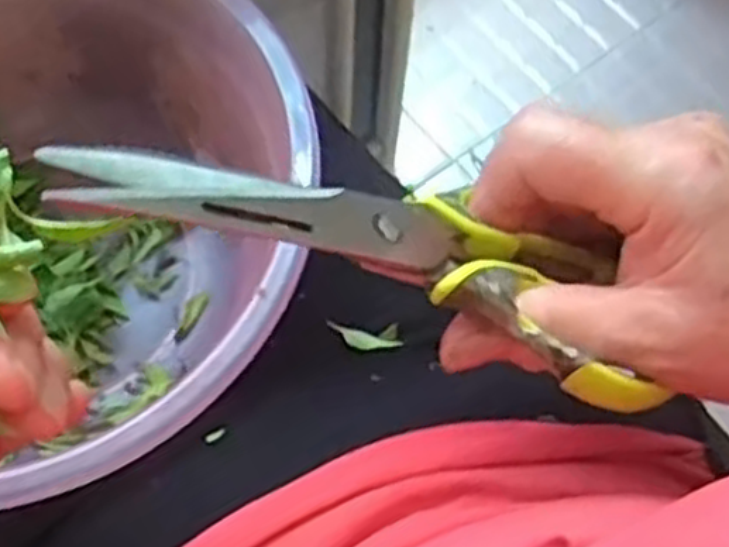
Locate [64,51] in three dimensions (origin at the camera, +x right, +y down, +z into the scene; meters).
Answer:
(-0.150, -0.111, 0.505)

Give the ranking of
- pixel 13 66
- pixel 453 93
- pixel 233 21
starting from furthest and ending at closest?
pixel 453 93
pixel 13 66
pixel 233 21

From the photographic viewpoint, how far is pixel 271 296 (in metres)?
0.368

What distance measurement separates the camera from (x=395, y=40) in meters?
0.904

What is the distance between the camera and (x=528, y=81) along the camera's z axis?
1.245m

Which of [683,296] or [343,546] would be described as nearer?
[683,296]

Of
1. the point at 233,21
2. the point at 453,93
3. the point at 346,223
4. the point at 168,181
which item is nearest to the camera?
the point at 168,181

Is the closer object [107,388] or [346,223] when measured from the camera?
[346,223]

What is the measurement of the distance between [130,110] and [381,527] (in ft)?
0.961

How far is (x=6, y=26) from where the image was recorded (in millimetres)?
489

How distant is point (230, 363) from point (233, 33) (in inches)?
6.02

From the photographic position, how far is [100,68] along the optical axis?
50.6 centimetres

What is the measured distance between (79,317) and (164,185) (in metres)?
0.217

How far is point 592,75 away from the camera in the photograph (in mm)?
1264

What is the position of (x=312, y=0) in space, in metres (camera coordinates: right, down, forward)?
(-0.040, -0.207, 0.768)

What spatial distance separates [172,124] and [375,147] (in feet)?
1.740

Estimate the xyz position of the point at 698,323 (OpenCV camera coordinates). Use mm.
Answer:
(90, 14, 271)

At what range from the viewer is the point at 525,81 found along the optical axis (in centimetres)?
124.8

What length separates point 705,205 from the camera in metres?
0.262

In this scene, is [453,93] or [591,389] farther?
[453,93]

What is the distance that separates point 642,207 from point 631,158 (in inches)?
0.53

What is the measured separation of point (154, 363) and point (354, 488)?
0.169 metres

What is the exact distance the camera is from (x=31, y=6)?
0.488 m
